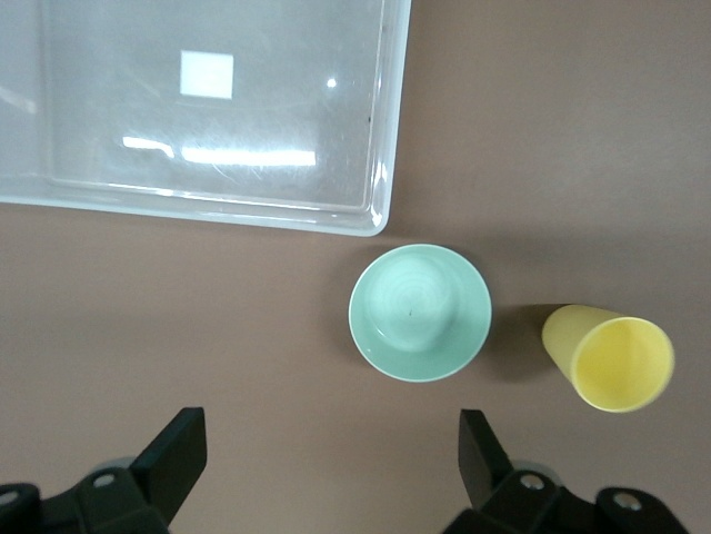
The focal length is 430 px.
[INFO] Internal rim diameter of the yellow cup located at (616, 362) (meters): 0.07 meters
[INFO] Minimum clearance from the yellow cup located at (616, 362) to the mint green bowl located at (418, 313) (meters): 0.06 meters
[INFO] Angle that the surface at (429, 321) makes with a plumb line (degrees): 89 deg
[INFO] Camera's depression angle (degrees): 81 deg
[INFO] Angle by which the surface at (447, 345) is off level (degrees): 72 deg
